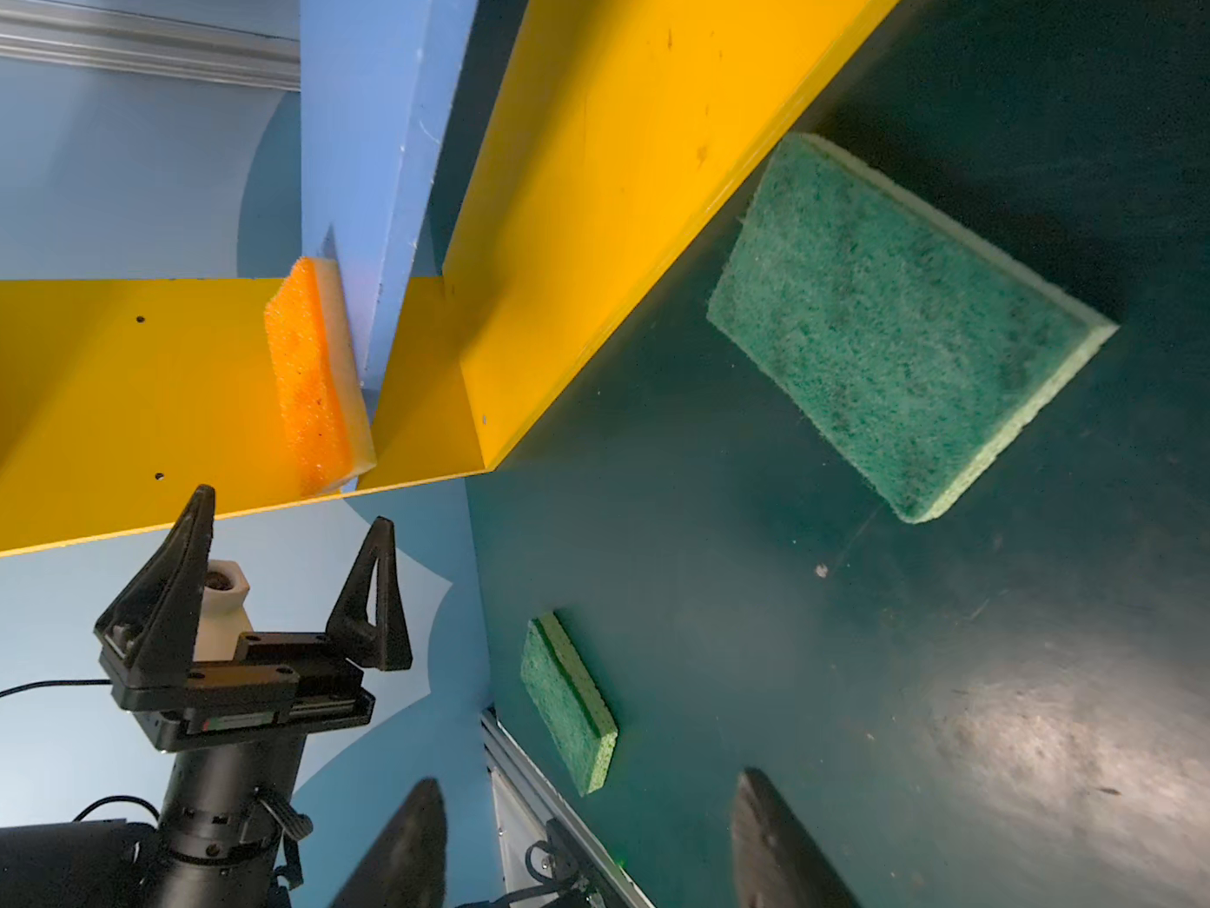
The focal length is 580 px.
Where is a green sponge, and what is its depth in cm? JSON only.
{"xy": [905, 330], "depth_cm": 17.7}
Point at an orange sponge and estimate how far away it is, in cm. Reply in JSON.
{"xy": [308, 337], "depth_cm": 32.7}
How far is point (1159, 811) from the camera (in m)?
0.155
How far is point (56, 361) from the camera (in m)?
0.450
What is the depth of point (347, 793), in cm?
69.5
